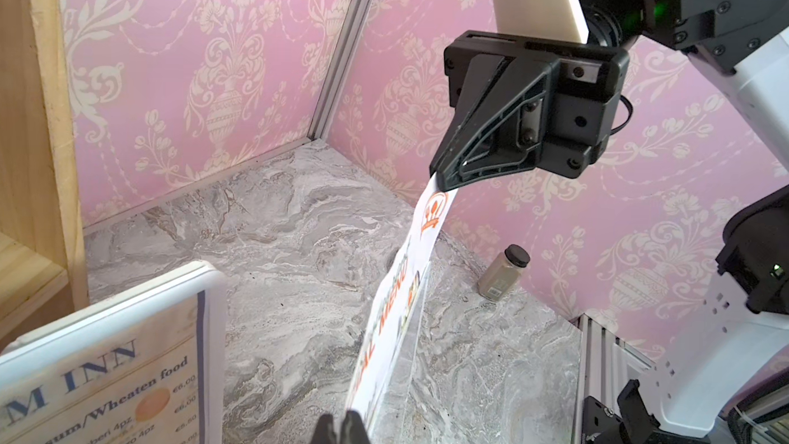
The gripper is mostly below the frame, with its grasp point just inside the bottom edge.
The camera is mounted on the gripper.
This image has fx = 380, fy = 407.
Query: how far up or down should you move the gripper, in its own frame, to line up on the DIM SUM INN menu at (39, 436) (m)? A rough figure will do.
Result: down 0.06
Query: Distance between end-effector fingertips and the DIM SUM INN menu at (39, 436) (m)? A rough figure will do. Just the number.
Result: 0.15
